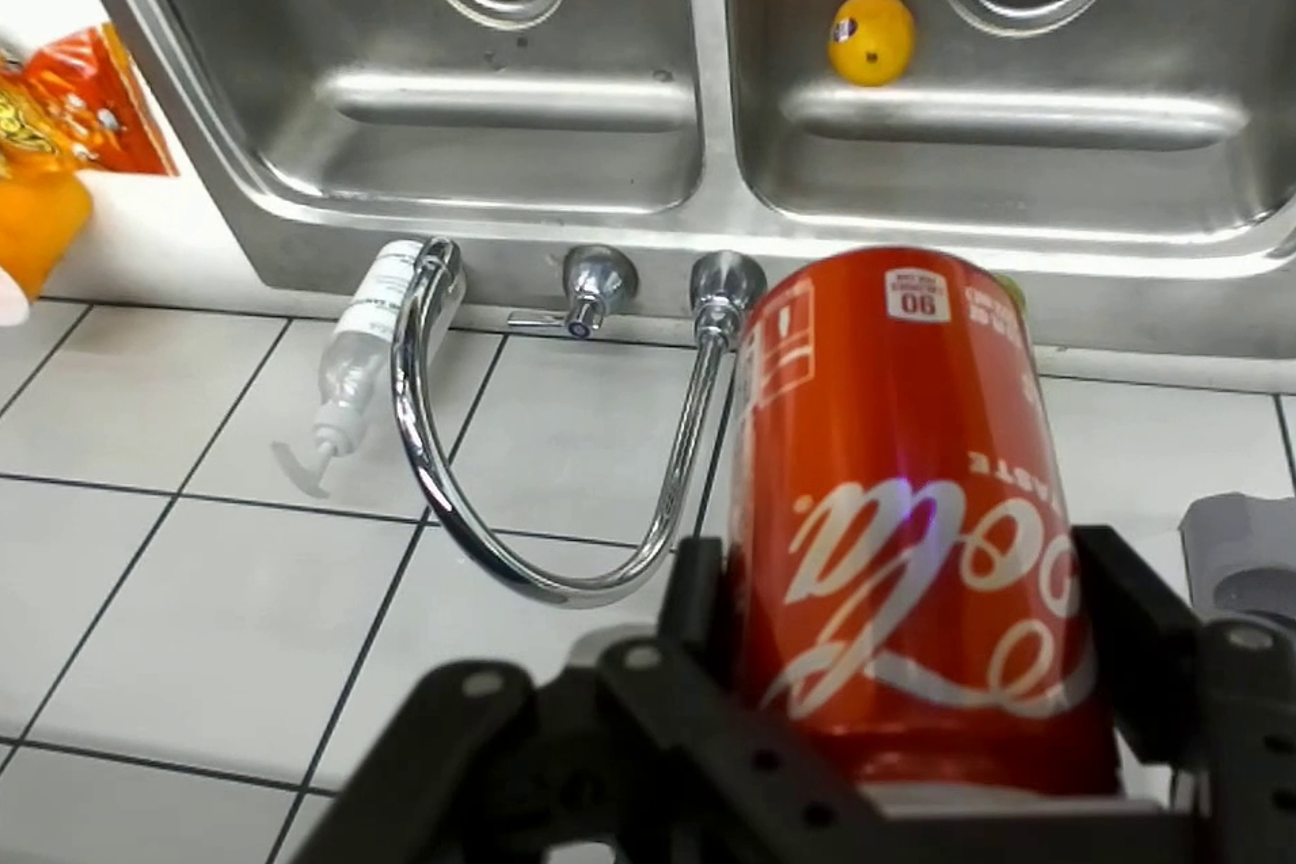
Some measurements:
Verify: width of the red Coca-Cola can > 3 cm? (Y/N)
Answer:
Y.
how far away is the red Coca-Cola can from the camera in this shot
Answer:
14.1 cm.
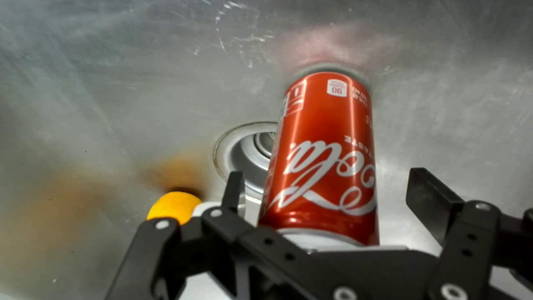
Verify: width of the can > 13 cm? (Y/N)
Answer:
N.
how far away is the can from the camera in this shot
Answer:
13.9 cm.
